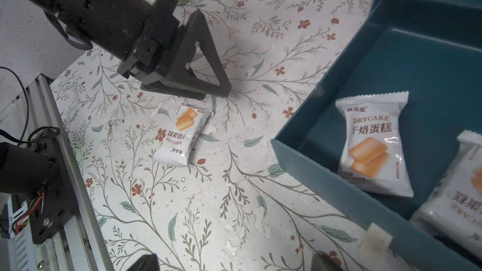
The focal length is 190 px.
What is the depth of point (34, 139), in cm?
35.1
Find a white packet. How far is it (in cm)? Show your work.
Pixel: (372, 167)
Endpoints: (371, 94), (376, 193)
Apparent size = sqrt((376 - 371)**2 + (193 - 94)**2) = 99 px
Real size ~ 8.4 cm
Distance = focal length * real size / apparent size = 190 * 8.4 / 99 = 16.1 cm
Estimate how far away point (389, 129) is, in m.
0.164
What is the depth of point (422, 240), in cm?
10.6
